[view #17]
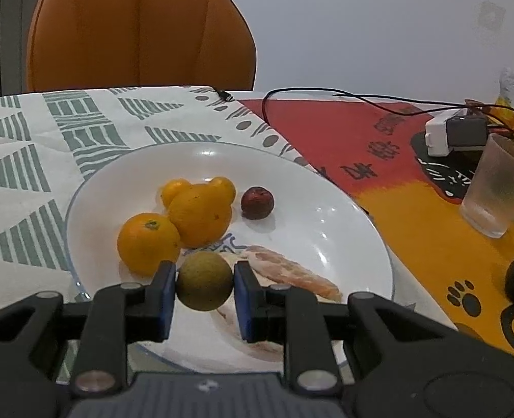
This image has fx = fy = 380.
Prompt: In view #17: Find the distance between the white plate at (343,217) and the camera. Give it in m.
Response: Approx. 0.282 metres.

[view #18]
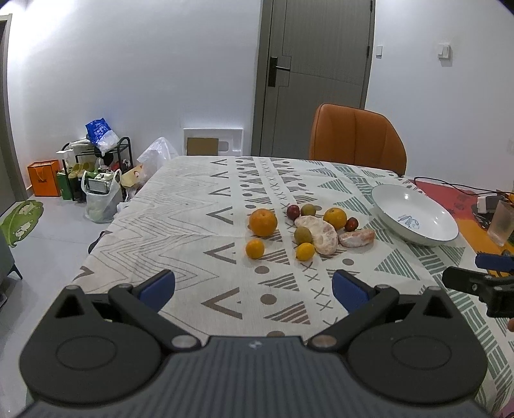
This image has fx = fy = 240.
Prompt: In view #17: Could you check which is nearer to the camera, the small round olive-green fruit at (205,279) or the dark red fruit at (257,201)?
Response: The small round olive-green fruit.

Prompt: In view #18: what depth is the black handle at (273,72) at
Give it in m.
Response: Approx. 1.528 metres.

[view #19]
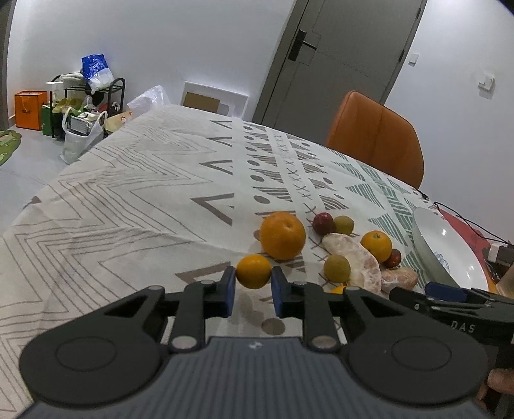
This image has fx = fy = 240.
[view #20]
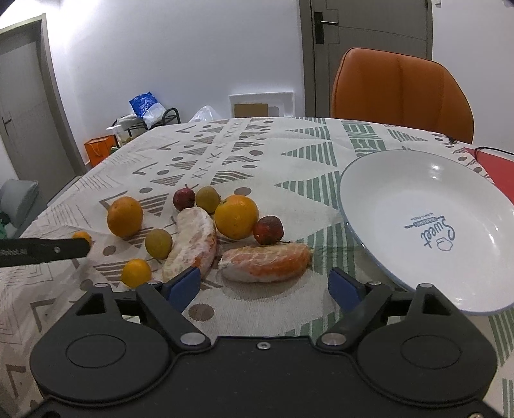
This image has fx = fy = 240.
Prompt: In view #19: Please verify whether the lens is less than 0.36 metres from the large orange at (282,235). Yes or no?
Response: Yes.

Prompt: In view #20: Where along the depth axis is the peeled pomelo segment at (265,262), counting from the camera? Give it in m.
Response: Approx. 0.164 metres.

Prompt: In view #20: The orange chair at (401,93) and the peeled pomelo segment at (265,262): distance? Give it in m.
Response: Approx. 0.705 metres.

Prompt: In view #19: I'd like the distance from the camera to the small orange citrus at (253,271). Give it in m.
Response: Approx. 0.137 metres.

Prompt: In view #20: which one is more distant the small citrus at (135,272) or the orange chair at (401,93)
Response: The orange chair.

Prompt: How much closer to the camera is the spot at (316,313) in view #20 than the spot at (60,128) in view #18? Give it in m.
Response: 1.394 metres.

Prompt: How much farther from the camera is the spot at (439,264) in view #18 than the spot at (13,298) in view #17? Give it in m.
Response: 0.135 metres.

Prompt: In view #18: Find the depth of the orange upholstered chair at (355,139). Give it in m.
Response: Approx. 0.907 metres.

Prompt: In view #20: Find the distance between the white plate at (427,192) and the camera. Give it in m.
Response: Approx. 0.222 metres.

